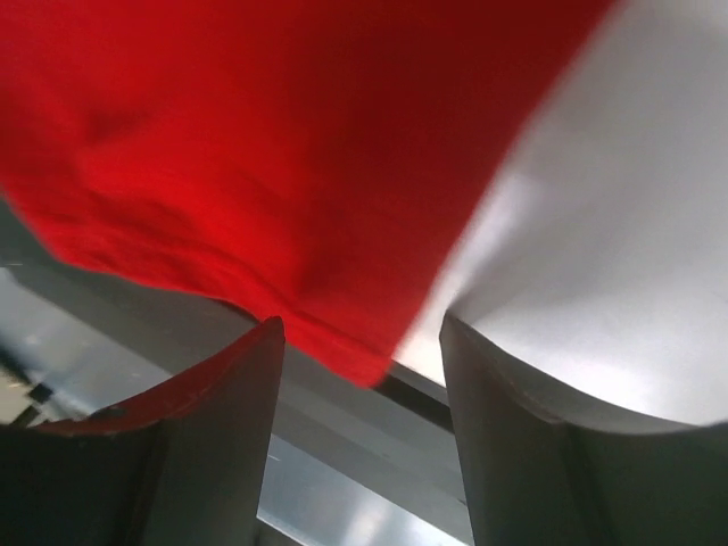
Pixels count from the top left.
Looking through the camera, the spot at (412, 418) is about 20.4 centimetres away.
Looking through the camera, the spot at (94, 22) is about 12.5 centimetres away.
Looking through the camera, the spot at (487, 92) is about 9.4 centimetres away.
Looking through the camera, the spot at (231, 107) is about 12.8 centimetres away.
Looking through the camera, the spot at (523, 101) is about 9.2 centimetres away.
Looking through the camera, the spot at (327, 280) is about 15.5 centimetres away.
